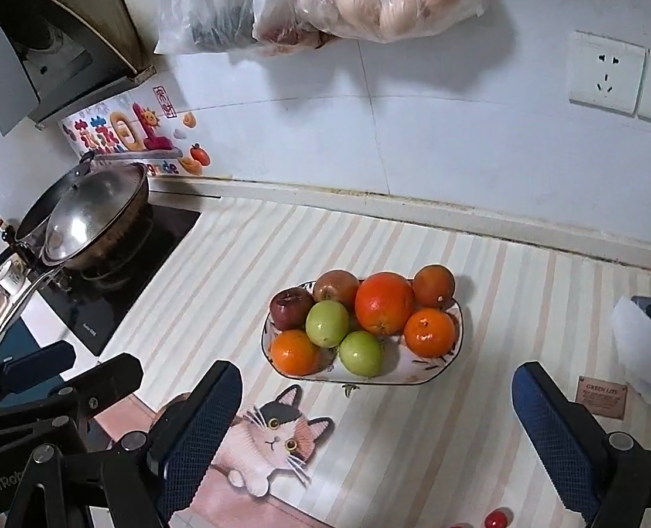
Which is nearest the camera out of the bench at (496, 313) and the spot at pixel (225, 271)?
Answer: bench at (496, 313)
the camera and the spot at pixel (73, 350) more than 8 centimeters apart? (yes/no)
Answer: Yes
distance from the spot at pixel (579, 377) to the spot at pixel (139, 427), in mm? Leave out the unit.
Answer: 645
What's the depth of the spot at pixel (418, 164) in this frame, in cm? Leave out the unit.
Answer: 51.5
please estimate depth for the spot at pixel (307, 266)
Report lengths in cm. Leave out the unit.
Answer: 60.4
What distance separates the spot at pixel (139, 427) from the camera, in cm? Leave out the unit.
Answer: 48.7
